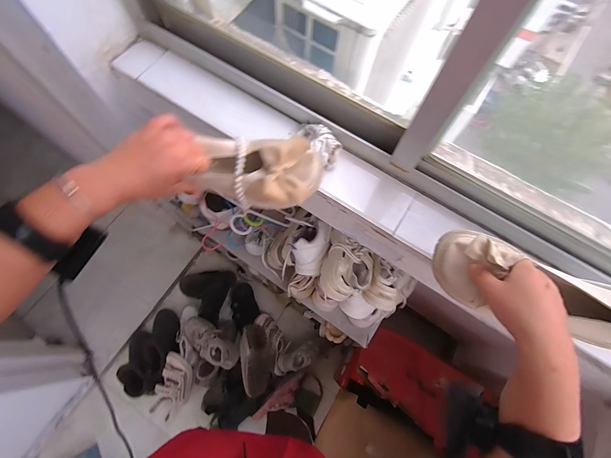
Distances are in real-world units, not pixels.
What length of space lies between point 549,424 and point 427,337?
1163 mm

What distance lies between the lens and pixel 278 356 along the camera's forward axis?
4.055ft

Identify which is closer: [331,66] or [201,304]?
[331,66]

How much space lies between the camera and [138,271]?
54.98 inches

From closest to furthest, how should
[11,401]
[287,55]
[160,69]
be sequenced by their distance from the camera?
[160,69] → [287,55] → [11,401]

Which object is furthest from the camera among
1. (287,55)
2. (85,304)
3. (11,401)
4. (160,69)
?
(85,304)

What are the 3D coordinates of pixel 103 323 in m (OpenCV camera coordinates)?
(-0.891, 0.417, 1.303)

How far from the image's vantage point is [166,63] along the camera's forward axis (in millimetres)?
617

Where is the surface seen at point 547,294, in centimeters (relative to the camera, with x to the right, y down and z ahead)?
(25.6, 6.9, 31.3)

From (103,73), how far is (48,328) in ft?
4.207

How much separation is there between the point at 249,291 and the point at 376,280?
0.831 metres

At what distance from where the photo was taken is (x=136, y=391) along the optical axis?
3.698 ft

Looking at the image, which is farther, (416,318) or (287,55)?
(416,318)

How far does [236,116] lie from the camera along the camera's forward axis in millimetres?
704

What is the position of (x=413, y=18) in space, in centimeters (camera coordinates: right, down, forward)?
(25.4, -49.8, 69.7)

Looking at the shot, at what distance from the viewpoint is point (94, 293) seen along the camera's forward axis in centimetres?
131.8

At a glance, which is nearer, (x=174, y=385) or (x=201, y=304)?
(x=174, y=385)

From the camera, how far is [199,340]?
120.5cm

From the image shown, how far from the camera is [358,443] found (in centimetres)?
92.4

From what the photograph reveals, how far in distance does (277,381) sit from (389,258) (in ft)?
2.878

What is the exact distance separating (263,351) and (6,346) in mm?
944

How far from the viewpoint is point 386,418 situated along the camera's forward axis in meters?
0.966

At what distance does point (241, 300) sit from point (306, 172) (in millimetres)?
1059
